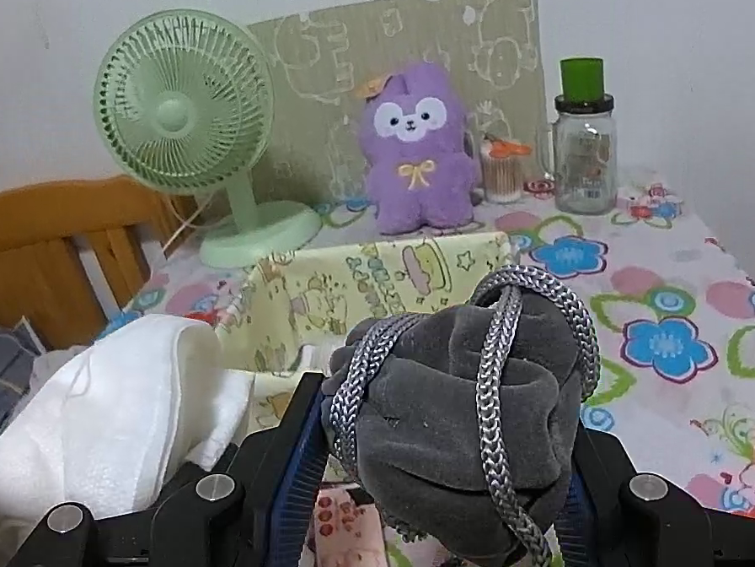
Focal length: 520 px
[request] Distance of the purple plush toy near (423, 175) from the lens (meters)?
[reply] 0.61 meters
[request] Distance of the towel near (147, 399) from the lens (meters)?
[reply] 0.10 meters
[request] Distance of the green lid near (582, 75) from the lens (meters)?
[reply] 0.55 meters
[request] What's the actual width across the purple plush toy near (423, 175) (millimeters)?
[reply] 122 millimeters
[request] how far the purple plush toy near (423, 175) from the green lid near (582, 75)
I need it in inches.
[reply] 9 inches
